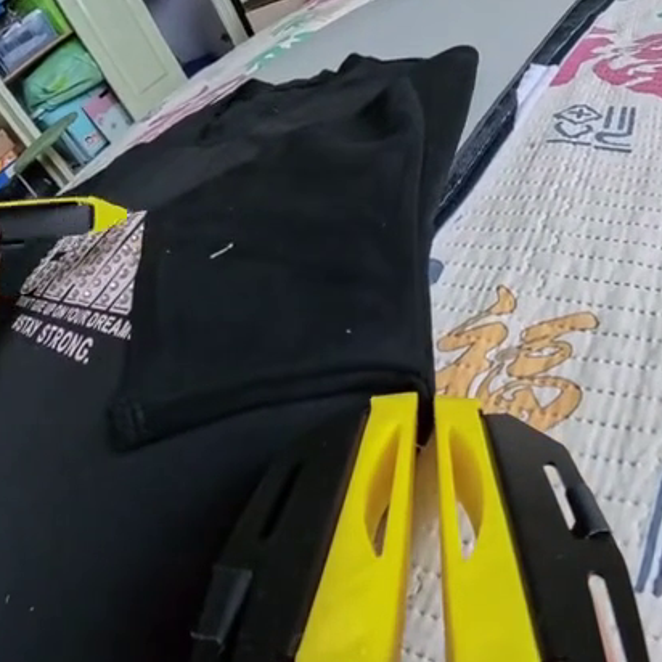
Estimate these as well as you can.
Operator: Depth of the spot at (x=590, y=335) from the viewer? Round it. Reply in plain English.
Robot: Its depth is about 0.20 meters.
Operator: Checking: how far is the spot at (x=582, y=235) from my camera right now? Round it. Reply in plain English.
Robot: I'd estimate 0.24 meters.
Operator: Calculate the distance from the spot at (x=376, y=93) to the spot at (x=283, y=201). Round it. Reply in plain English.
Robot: Close to 0.18 meters.
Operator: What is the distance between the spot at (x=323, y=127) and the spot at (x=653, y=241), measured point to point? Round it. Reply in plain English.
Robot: I get 0.29 meters.
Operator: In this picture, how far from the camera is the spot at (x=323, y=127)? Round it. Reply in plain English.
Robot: About 0.40 meters.
